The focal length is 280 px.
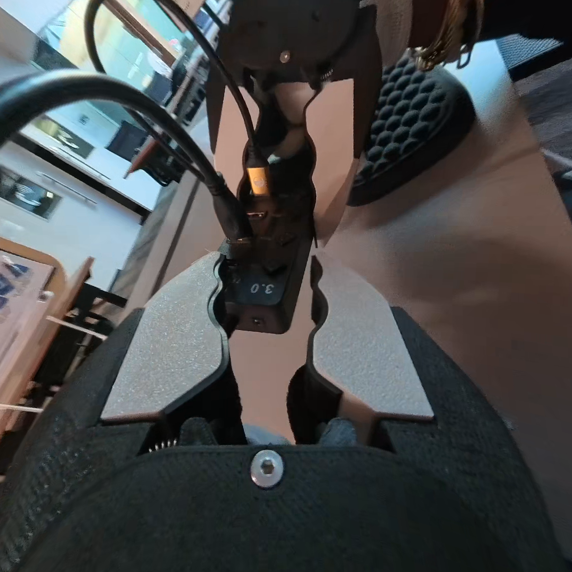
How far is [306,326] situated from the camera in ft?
0.788

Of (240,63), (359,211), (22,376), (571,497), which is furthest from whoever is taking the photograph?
(22,376)

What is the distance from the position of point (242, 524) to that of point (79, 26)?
22.037 ft

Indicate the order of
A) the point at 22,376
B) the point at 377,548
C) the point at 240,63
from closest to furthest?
the point at 377,548
the point at 240,63
the point at 22,376

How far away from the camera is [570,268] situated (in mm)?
142

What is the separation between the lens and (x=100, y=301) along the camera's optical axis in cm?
425.9

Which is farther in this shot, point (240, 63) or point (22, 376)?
point (22, 376)

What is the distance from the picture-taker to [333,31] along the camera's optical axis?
0.141 metres

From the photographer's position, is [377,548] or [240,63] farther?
[240,63]

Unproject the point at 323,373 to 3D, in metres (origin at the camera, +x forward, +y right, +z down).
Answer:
(0.072, 0.009, 0.022)

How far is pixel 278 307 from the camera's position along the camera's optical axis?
11.9 centimetres

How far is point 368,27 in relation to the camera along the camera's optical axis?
0.141 meters

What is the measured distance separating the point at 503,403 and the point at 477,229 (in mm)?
101

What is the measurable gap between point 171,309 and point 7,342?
51.2cm

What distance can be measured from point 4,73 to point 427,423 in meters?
6.411

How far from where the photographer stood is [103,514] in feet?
0.143

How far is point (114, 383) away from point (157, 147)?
2652 mm

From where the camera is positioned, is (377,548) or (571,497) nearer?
(377,548)

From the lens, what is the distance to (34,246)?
3703 mm

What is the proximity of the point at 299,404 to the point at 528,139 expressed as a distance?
0.759 feet

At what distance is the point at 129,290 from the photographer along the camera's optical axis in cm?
359.5

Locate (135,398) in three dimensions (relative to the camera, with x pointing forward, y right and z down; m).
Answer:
(0.064, -0.035, 0.026)

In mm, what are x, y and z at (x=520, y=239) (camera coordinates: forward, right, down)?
(162, 129, -26)
